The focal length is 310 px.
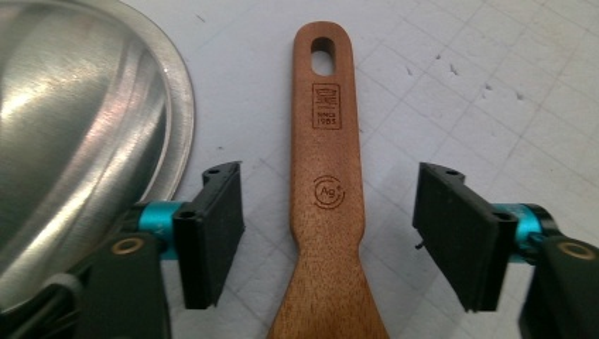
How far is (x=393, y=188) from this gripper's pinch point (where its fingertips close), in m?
0.03

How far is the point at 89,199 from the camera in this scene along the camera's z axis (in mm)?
102

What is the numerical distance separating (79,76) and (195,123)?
48mm

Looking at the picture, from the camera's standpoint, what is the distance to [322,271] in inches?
3.50

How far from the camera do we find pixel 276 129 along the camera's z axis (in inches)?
4.77

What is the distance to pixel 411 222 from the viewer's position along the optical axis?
110 mm

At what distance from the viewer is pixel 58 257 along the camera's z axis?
9.5cm

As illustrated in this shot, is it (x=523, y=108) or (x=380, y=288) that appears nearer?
(x=380, y=288)

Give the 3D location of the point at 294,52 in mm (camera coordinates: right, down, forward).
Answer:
(-2, -48, 126)

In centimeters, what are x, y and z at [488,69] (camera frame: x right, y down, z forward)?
(8.5, -4.5, 13.8)

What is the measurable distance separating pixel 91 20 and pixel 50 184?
0.07 m

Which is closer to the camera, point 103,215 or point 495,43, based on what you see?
point 103,215

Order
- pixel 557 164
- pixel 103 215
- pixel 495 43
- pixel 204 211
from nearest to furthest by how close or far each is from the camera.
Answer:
pixel 204 211
pixel 103 215
pixel 557 164
pixel 495 43

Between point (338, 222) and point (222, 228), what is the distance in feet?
0.12

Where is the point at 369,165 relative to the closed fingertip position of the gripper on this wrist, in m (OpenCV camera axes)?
(0.017, -0.009, 0.004)

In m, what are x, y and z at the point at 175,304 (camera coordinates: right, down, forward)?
(-0.038, 0.041, 0.093)

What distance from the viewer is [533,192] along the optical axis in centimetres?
11.8

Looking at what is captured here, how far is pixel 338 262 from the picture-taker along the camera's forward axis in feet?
0.29

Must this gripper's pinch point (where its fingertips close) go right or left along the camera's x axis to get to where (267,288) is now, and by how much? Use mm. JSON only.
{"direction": "left", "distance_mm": 20}

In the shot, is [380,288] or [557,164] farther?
[557,164]

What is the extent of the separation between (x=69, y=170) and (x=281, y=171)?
7.3cm

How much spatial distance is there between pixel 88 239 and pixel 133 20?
0.311 ft

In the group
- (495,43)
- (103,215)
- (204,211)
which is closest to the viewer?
(204,211)

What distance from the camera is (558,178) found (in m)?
0.12

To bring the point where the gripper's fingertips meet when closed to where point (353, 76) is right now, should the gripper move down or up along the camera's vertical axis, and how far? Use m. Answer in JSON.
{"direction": "up", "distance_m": 0.044}

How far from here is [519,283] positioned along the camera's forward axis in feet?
0.33

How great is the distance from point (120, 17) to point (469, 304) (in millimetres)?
164
